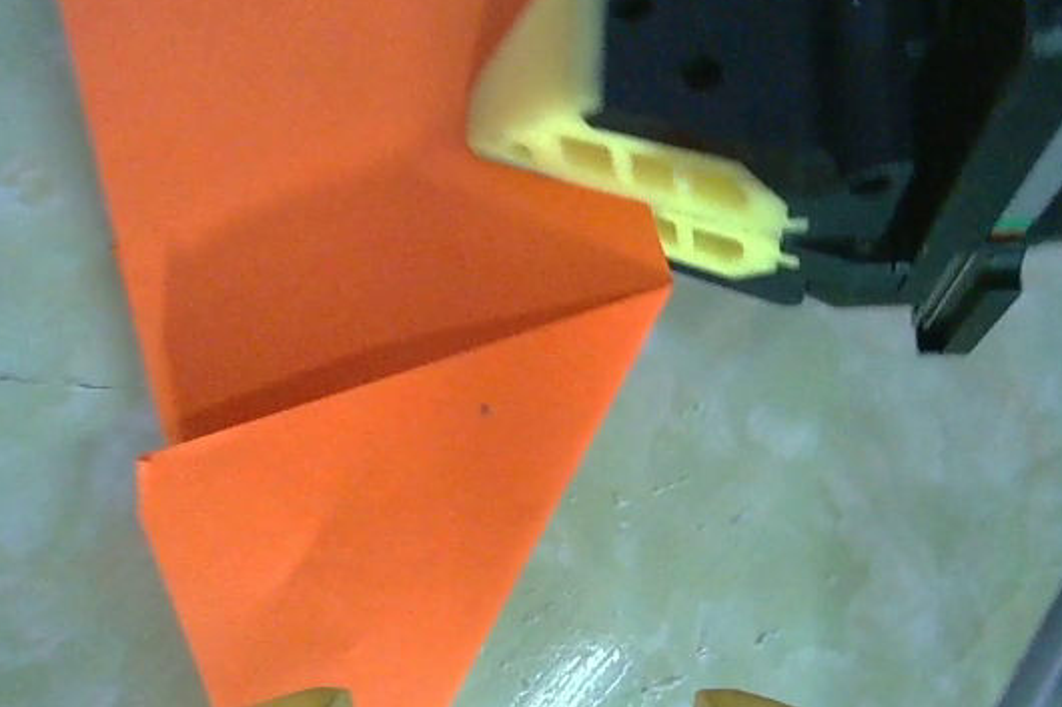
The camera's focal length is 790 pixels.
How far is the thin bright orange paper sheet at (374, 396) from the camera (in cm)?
14.2
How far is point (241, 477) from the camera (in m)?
0.131
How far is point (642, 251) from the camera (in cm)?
13.9
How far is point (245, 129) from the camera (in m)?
0.150
